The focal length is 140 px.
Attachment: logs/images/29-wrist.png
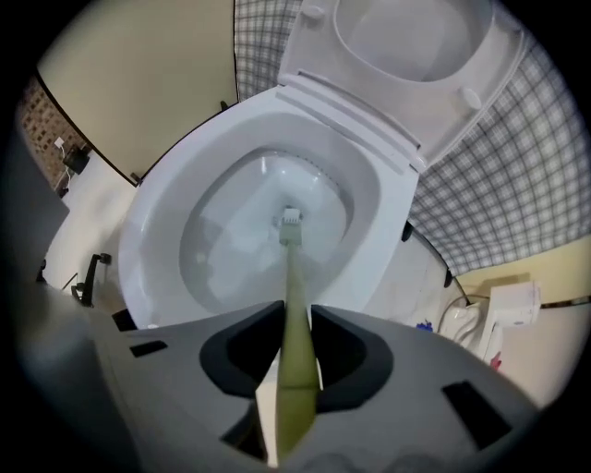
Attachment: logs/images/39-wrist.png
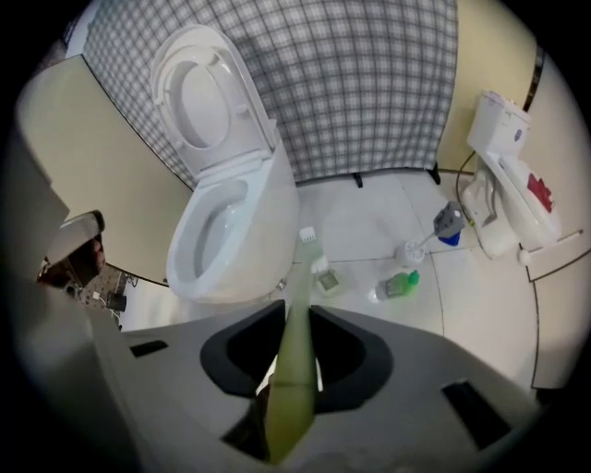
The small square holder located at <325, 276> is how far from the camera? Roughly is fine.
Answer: 53 cm
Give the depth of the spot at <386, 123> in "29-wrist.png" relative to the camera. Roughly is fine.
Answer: 20 cm
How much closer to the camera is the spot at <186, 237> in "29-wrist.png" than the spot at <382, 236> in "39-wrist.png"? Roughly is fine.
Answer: 42 cm
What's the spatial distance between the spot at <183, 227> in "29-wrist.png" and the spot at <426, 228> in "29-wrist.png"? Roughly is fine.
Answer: 98 cm
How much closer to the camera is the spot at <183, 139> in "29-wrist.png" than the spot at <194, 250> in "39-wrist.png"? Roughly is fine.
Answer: 28 cm
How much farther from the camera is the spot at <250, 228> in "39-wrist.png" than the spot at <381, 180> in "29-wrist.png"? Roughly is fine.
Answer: 13 cm
